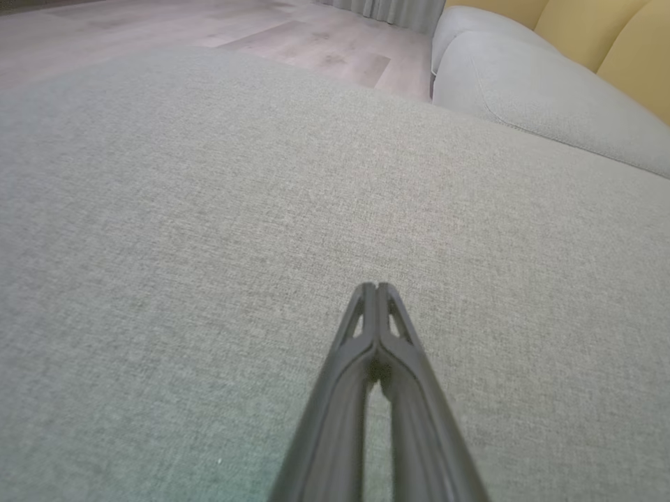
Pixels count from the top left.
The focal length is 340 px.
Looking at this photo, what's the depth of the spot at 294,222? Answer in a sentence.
The depth of the spot at 294,222 is 0.18 metres.
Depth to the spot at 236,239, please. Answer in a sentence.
Seen from the camera, the spot at 236,239 lies at a depth of 0.17 metres.
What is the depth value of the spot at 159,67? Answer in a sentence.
The spot at 159,67 is at a depth of 0.33 metres.
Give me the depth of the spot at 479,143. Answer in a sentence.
The distance from the camera to the spot at 479,143 comes out to 0.30 metres.
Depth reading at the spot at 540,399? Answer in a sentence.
The picture puts the spot at 540,399 at a depth of 0.13 metres.
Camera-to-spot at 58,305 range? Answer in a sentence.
From the lens, the spot at 58,305 is about 0.14 metres away.
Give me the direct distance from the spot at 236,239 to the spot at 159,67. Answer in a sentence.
Measured point to point, the spot at 236,239 and the spot at 159,67 are 0.25 metres apart.
